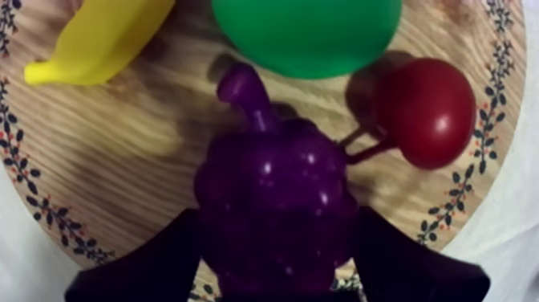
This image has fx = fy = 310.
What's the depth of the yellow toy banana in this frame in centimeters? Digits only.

10.2

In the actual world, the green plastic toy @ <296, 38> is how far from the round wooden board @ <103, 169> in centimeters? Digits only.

12.4

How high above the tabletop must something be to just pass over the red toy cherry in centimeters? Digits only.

4.8

